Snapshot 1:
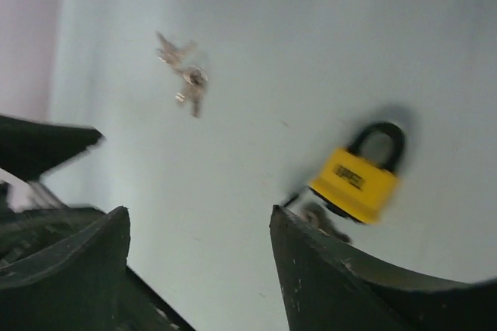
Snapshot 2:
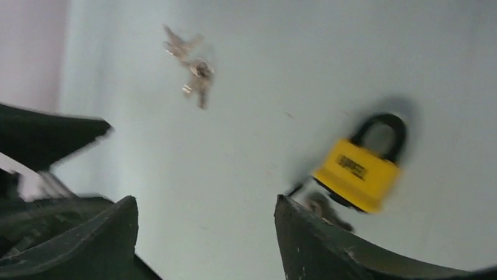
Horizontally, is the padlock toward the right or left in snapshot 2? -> right
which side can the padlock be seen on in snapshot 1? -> right
